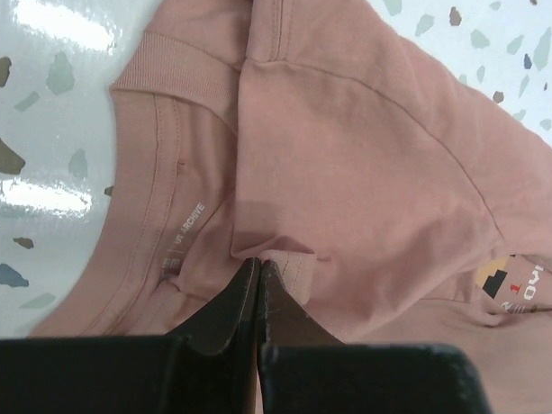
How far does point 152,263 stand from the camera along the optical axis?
0.18m

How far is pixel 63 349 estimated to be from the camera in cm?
3.3

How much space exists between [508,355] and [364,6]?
32.1 centimetres

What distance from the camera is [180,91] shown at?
15.4cm

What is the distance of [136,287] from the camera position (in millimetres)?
180

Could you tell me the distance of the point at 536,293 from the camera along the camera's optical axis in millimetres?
315

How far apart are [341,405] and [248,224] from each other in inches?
5.98

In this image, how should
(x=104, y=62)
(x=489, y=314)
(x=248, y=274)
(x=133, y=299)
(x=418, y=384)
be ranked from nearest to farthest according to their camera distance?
(x=418, y=384)
(x=248, y=274)
(x=104, y=62)
(x=133, y=299)
(x=489, y=314)

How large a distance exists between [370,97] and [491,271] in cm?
20.2

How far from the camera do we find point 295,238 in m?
0.20

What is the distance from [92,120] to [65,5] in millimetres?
45

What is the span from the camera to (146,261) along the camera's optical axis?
0.18 metres

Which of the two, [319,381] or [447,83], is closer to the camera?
[319,381]

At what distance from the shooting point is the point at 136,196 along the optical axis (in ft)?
0.56

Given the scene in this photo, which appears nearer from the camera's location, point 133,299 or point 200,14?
point 200,14

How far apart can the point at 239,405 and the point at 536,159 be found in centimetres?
26.3

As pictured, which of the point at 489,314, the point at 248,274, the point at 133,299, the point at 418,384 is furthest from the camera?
the point at 489,314

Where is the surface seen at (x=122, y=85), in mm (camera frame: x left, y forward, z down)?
(65, 149, -51)

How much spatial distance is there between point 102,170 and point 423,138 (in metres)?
0.17

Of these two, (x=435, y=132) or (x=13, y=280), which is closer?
(x=13, y=280)

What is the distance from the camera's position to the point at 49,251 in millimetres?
163

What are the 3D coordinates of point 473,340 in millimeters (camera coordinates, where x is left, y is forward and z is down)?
(-164, 286, 111)

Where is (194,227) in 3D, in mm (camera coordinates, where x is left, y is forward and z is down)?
(42, 183, 11)
